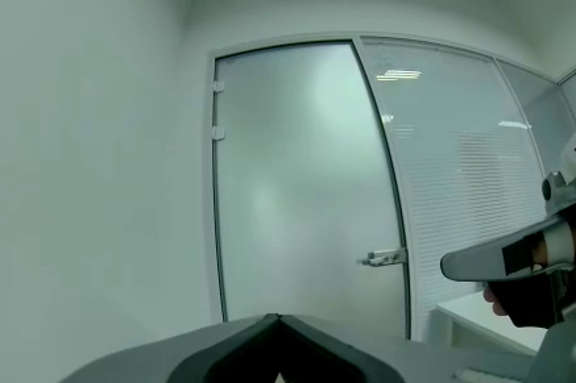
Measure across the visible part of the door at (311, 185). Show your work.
True size ≈ 86.1 cm
Edge pixels: (215, 189), (393, 182)
Apparent size = √((393 − 215)² + (189 − 182)²) = 178 px
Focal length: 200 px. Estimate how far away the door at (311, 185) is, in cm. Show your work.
Depth = focal length × true size ÷ apparent size = 200 × 86.1 ÷ 178 = 96.7 cm
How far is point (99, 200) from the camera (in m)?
0.56
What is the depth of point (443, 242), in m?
0.76
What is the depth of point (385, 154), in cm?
86.3
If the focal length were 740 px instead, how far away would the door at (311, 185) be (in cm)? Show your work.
Depth = focal length × true size ÷ apparent size = 740 × 86.1 ÷ 178 = 357.9 cm
